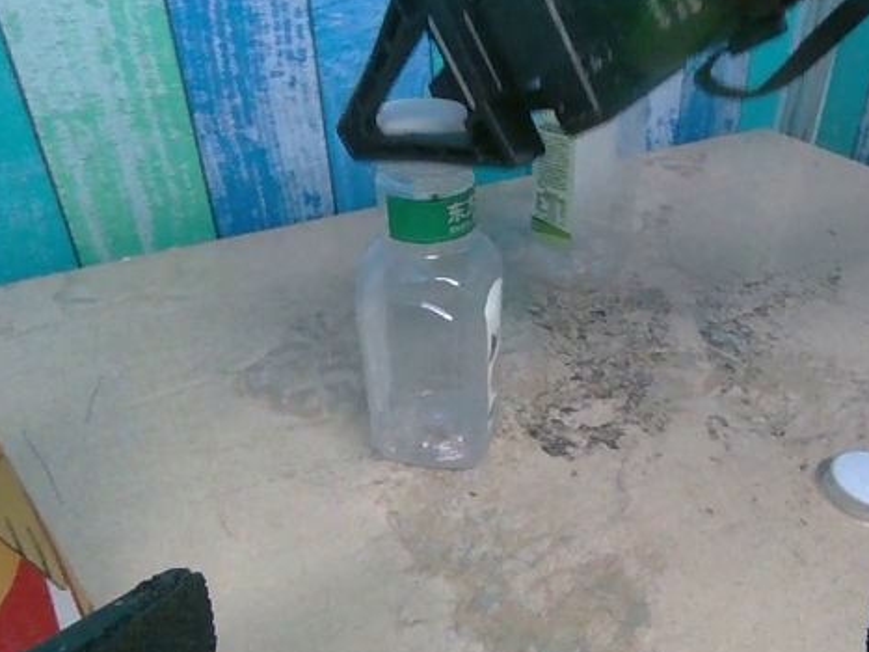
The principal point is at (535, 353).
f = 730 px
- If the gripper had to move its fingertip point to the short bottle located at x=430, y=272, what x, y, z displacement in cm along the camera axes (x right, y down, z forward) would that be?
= (-4.3, -6.5, 19.9)
